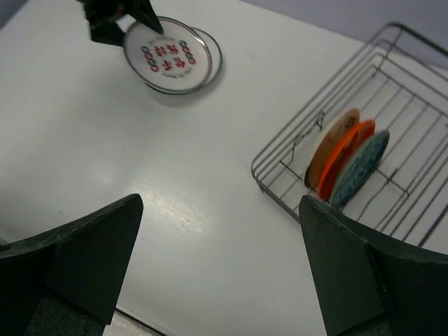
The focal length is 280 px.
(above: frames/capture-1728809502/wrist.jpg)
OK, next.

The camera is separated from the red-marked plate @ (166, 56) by 56.3 centimetres.
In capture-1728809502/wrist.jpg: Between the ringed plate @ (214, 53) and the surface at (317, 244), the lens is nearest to the surface at (317, 244).
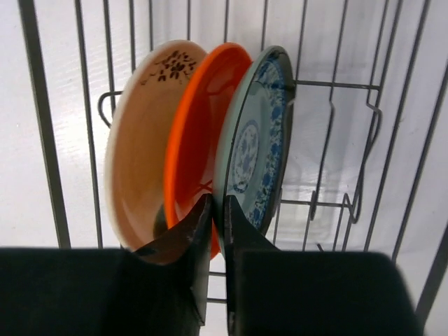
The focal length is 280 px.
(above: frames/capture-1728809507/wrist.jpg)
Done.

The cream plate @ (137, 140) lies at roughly 15.3 centimetres from the camera.
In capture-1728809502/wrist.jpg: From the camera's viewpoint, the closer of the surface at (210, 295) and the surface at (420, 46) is the surface at (210, 295).
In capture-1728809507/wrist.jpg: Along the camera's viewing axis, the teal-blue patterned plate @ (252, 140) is 19.7 centimetres out.
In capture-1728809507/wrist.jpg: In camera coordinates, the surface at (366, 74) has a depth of 24.0 centimetres.
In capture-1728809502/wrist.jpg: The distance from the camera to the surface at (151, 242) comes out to 47.5 centimetres.
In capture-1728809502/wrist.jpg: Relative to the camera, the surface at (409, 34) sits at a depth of 56.3 centimetres.
